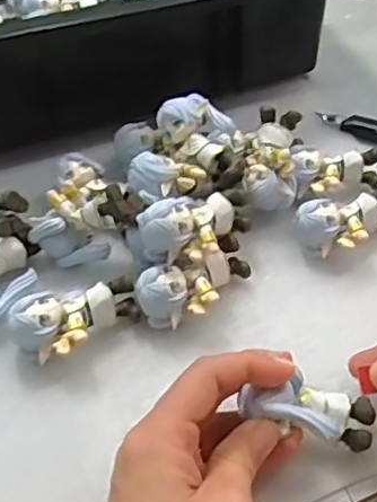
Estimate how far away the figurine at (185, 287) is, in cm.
35.1
